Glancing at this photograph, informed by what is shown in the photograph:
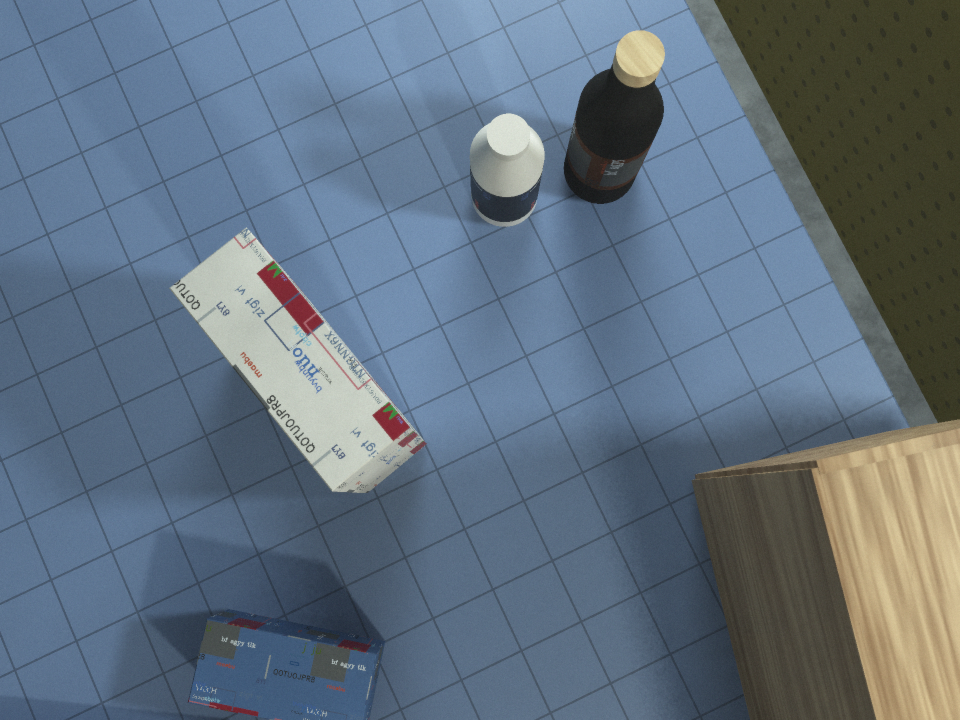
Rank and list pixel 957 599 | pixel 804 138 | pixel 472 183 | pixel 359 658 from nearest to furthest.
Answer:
pixel 957 599 → pixel 359 658 → pixel 472 183 → pixel 804 138

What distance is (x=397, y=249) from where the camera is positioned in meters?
0.878

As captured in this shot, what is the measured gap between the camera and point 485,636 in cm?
83.8

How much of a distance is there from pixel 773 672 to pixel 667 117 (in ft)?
1.471

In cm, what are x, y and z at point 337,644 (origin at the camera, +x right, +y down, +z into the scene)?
(-10.3, 20.6, 77.5)

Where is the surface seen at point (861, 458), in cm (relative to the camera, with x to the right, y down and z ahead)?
(19.3, 5.0, 54.1)

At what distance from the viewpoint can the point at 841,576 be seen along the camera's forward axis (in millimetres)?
534

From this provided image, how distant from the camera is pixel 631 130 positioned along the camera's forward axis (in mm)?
728

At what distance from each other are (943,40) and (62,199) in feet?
2.932

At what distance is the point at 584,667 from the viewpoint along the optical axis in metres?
0.835

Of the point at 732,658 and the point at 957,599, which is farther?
the point at 732,658

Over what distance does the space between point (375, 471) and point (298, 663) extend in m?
0.153

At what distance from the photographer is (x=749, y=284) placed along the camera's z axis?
0.873 metres

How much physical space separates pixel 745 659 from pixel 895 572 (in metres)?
0.288

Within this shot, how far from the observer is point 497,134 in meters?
0.739

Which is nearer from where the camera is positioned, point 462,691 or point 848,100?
point 462,691

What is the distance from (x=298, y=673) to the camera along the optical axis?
767 millimetres
